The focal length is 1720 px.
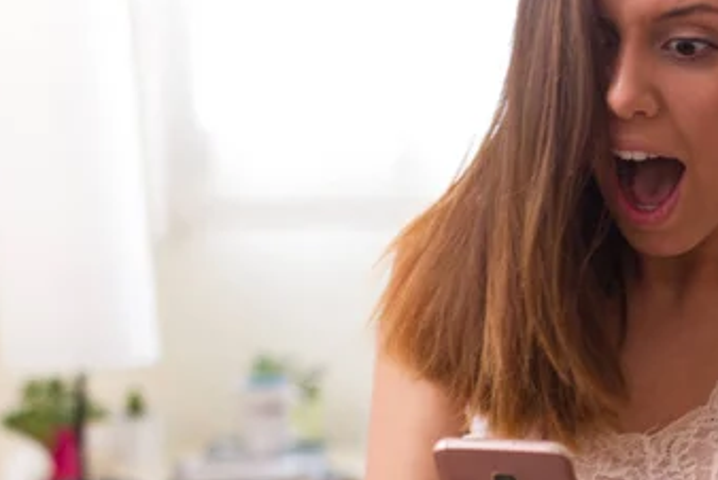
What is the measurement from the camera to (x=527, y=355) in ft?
3.93

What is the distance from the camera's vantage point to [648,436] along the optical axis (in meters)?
1.23

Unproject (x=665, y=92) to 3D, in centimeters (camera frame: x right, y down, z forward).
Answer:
(21, -10, 117)

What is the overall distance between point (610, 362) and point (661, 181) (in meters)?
0.14

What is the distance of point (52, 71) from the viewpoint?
2.59m

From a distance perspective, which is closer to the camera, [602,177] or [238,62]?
[602,177]

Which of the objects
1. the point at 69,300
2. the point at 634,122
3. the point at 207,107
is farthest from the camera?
the point at 207,107

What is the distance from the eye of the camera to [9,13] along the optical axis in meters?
2.66

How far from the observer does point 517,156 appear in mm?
1187

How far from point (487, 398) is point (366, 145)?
5.66 ft

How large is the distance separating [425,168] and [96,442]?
0.72m

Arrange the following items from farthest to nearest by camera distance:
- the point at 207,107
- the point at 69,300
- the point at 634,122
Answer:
the point at 207,107, the point at 69,300, the point at 634,122

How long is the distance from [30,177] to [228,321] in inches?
22.9

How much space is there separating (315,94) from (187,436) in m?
0.67

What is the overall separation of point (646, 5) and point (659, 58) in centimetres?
4

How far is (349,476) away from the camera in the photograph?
2.64 metres

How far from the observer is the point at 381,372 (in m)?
1.31

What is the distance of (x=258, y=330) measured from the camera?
3068 millimetres

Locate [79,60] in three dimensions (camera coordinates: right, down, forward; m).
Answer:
(-0.42, -0.27, 2.59)

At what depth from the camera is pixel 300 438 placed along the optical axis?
2839 mm

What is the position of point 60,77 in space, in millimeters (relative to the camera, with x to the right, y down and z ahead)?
(-445, -243, 2588)

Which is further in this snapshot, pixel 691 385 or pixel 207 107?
pixel 207 107

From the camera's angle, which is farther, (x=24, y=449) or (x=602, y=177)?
(x=24, y=449)
